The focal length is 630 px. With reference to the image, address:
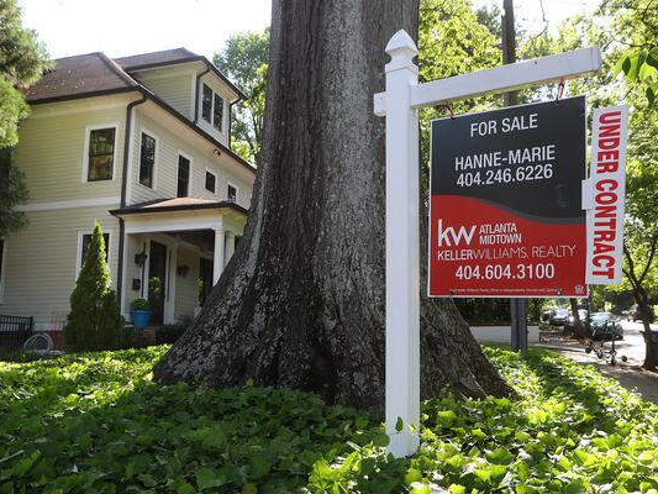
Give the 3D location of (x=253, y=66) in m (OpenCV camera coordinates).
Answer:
(-4.64, -11.14, 38.77)

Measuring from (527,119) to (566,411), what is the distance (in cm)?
185

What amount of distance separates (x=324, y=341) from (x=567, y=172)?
216 cm

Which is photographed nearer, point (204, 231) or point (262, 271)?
point (262, 271)

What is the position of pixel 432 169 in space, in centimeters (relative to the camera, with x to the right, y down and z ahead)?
(48, -36, 294)

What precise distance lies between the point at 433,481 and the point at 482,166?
53.7 inches

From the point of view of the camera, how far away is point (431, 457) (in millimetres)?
2572

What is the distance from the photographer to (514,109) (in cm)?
280

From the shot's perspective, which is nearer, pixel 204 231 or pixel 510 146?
pixel 510 146

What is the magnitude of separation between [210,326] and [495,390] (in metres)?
2.22

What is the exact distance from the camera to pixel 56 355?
13319mm

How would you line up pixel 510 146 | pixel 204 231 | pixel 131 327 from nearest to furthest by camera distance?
pixel 510 146 < pixel 131 327 < pixel 204 231

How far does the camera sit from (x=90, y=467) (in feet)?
7.54

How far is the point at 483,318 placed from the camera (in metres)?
23.7

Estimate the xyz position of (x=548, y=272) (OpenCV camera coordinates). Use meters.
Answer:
(0.92, 0.11, 2.65)

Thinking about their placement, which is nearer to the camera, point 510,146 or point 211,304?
point 510,146

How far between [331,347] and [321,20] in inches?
103

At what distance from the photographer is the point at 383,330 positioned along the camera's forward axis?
4.30 metres

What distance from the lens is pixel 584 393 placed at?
14.6 feet

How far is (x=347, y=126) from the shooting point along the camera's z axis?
187 inches

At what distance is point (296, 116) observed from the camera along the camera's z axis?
16.6ft

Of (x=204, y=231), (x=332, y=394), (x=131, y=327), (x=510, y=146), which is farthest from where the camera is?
(x=204, y=231)

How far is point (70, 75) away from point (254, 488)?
20.5 meters
